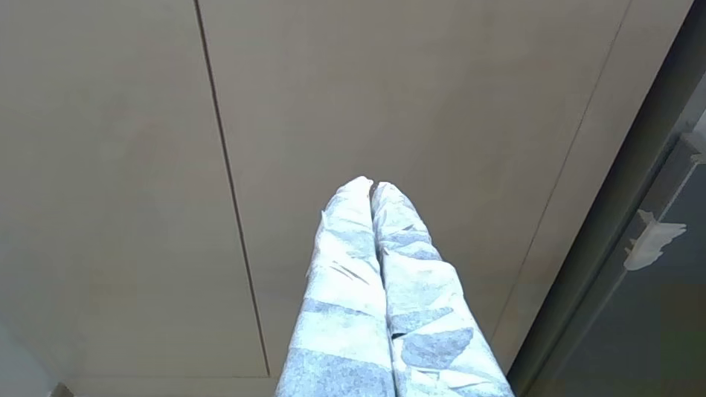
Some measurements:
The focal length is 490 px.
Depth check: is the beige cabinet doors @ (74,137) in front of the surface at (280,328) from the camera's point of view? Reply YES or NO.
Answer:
YES
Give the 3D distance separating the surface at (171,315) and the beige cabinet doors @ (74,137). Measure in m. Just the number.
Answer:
0.424
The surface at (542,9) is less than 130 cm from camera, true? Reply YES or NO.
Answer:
YES
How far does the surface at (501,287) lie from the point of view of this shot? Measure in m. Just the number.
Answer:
0.871
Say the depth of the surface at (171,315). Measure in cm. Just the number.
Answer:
90.9
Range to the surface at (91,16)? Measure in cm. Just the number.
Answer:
50.9
